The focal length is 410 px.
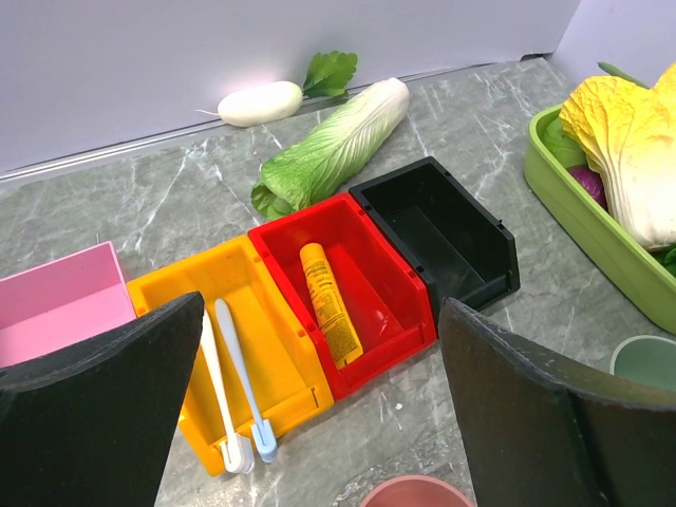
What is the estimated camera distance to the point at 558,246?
0.530 metres

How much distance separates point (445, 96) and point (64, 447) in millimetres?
731

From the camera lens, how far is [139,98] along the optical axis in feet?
1.856

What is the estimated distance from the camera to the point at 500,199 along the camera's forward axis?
0.571 meters

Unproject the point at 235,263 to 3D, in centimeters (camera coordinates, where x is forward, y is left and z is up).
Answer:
(42.5, 10.4, -0.8)

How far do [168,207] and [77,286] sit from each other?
0.482ft

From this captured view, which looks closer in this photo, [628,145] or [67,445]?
[67,445]

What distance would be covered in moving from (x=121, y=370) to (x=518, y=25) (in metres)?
0.864

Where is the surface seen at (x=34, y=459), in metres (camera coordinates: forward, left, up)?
(0.067, 0.050, -0.033)

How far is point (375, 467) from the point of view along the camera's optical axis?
37.3 cm

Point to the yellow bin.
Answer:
(284, 338)

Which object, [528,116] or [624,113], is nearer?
[624,113]

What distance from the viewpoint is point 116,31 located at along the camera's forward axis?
487 mm

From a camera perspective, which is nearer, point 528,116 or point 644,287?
point 644,287

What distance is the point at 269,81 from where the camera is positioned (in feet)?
2.072

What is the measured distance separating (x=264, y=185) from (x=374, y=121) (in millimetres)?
177

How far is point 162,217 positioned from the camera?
1.698 feet

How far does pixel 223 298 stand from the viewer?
0.448m
